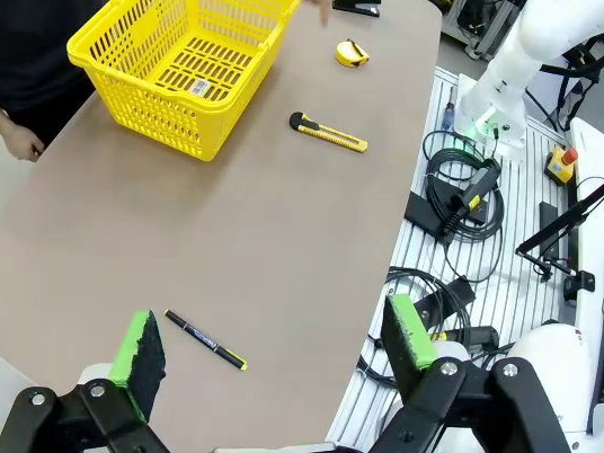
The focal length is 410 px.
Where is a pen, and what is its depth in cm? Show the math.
Position in the image: (206, 339)
Edge pixels: (164, 312), (246, 367)
Apparent size = √((246 - 164)² + (367 - 312)²) = 99 px
Real size ≈ 13.4 cm
Distance = focal length · real size / apparent size = 410 · 13.4 / 99 = 55.5 cm
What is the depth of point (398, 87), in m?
0.79
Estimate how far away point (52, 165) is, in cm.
63.7
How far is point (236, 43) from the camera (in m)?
0.78
